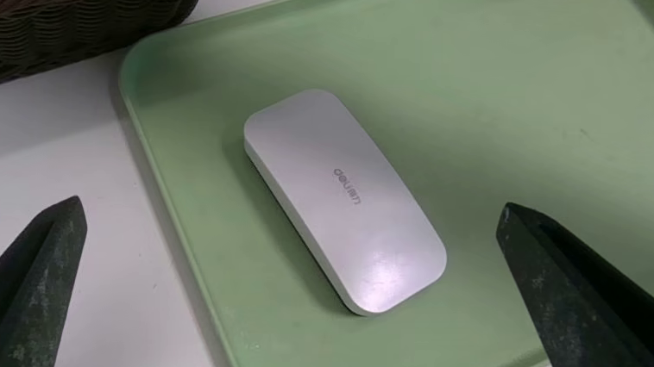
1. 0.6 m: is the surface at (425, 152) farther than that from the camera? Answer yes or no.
No
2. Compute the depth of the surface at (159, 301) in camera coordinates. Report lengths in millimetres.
283 mm
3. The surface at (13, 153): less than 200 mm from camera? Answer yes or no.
No
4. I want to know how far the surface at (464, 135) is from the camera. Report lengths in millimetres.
368 mm
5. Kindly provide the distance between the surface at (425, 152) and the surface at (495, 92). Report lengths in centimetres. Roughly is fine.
7 cm
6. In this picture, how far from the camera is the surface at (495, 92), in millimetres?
389 mm
